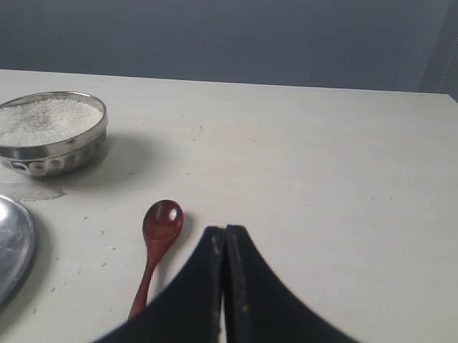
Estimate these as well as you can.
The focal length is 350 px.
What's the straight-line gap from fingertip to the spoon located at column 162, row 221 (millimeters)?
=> 240 millimetres
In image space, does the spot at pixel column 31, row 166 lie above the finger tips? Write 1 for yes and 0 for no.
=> 1
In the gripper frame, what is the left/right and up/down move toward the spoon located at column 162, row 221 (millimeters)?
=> left: 62 millimetres; down: 111 millimetres
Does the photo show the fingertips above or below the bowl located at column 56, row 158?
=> below
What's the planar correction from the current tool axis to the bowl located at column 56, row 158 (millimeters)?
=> left: 180 millimetres; down: 62 millimetres
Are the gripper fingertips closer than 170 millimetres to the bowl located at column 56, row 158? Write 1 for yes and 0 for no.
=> 0
